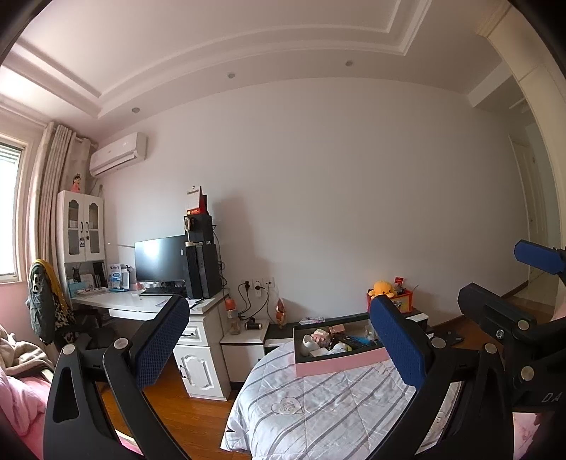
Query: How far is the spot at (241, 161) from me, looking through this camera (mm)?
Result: 1727 mm
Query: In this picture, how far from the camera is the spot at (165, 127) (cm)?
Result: 182.7 cm
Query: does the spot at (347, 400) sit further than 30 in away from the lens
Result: Nope
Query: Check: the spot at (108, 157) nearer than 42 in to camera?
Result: Nope
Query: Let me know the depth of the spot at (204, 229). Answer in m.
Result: 1.472 m
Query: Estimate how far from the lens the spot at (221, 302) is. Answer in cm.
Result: 145.5 cm
